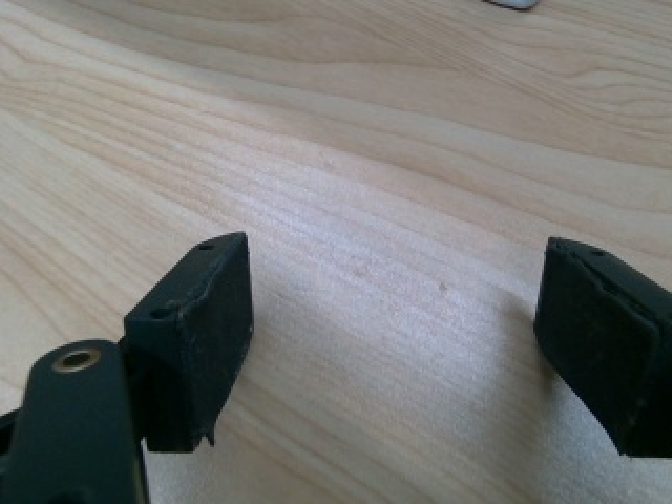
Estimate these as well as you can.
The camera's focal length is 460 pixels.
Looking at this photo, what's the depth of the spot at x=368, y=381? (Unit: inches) 3.9 in
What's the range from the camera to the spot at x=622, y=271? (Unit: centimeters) 7.4 cm
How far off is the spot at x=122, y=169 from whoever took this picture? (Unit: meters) 0.130 m
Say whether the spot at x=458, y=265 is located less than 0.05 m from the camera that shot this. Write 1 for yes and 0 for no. 0
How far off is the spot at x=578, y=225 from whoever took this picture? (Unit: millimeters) 116 mm
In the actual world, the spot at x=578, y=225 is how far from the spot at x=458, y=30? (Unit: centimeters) 8.2 cm
